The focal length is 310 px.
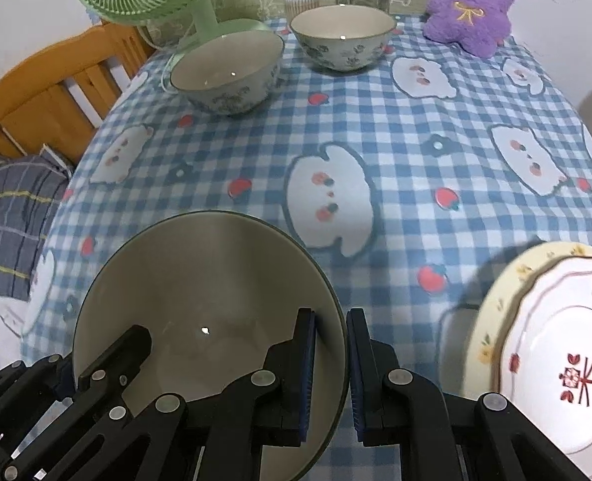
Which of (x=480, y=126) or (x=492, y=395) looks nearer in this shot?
(x=492, y=395)

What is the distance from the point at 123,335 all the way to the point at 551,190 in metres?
0.38

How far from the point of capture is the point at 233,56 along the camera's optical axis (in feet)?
1.04

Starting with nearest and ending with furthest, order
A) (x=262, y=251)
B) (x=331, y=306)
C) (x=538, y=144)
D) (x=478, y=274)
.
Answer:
(x=331, y=306) → (x=262, y=251) → (x=478, y=274) → (x=538, y=144)

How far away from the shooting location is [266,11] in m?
0.45

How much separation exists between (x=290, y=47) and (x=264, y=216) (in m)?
0.30

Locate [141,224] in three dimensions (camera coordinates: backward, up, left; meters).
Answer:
(-0.280, 0.015, 0.155)

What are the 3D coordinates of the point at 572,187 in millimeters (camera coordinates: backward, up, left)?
(-230, 59, -300)

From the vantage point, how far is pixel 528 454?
0.139 ft

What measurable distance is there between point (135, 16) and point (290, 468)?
1.490 feet

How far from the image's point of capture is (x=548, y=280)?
15.1 cm

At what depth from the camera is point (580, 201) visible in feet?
0.72

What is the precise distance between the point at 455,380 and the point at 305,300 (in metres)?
0.14

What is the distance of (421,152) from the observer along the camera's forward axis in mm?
272

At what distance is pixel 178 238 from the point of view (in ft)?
0.47

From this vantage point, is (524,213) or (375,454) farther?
(524,213)

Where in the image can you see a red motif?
[585,362]

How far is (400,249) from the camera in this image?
23.0 cm
